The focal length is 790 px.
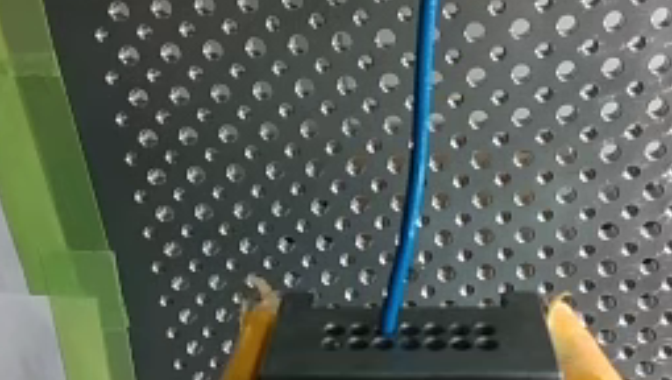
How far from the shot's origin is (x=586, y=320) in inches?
15.88

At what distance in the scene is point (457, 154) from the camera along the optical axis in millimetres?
373

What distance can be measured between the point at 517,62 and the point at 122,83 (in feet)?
0.606

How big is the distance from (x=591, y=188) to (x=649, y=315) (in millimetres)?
77

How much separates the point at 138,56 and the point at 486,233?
7.33 inches

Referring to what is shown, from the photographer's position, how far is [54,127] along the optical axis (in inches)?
15.76

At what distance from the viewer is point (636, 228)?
374 mm

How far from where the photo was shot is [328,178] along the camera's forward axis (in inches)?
15.30

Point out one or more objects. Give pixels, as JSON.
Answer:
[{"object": "black connector", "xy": [409, 357]}]

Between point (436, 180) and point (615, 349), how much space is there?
13.2 cm

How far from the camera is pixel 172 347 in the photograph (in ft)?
1.443

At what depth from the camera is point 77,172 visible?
0.408 metres

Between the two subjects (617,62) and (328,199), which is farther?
(328,199)

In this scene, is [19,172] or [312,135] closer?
[312,135]

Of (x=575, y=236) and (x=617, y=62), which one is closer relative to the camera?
(x=617, y=62)

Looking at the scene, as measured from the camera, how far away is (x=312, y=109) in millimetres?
377

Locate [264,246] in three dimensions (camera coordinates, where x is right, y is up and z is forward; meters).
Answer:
(-0.036, -0.029, 0.408)

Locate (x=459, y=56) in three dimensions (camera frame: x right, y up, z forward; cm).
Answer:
(5.6, 6.1, 36.1)
